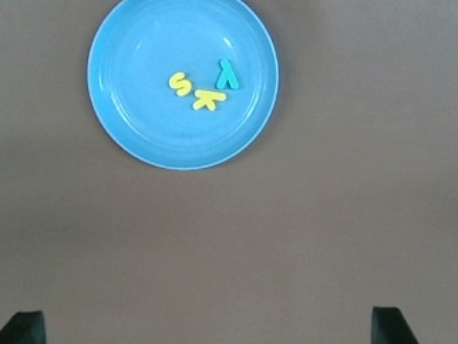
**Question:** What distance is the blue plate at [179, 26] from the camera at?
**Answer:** 58.5cm

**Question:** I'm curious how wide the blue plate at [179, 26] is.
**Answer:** 19.6cm

